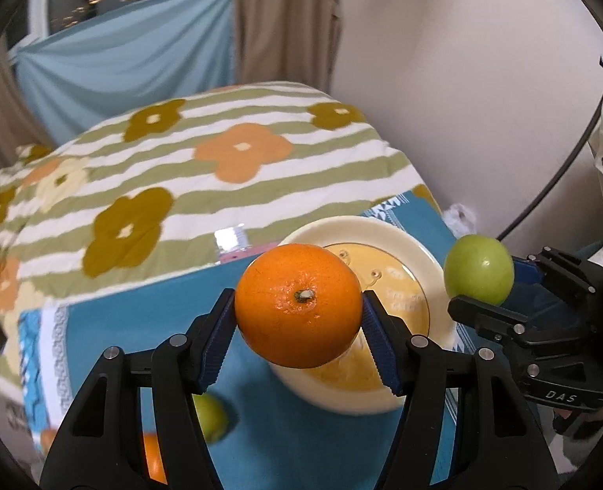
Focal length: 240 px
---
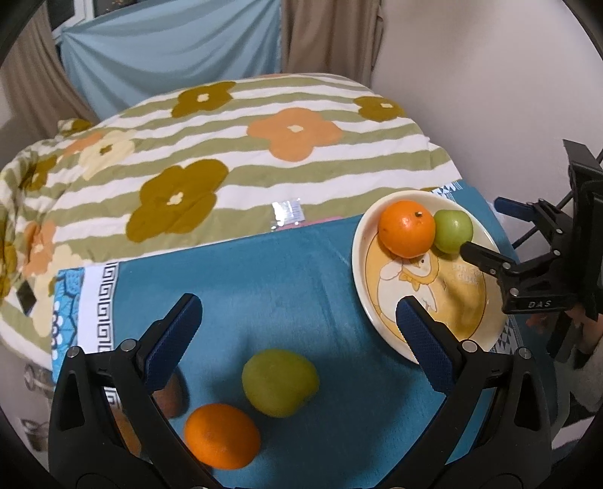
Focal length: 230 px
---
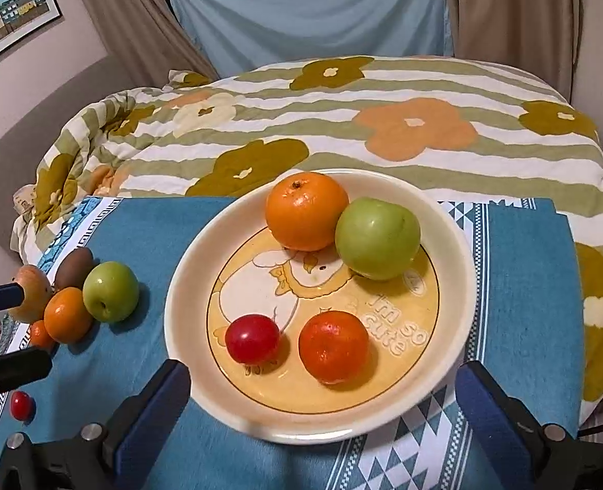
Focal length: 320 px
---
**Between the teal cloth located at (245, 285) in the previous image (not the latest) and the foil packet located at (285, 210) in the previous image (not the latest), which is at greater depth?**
the foil packet

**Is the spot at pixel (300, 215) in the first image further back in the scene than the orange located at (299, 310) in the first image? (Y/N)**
Y

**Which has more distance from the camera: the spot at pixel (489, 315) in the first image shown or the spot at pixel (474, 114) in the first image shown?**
the spot at pixel (474, 114) in the first image shown

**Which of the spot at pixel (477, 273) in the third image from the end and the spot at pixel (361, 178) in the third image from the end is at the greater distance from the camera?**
the spot at pixel (361, 178) in the third image from the end

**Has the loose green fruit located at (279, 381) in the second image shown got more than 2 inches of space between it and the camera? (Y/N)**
Y

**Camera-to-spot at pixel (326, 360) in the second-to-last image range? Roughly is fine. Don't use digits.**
seven inches

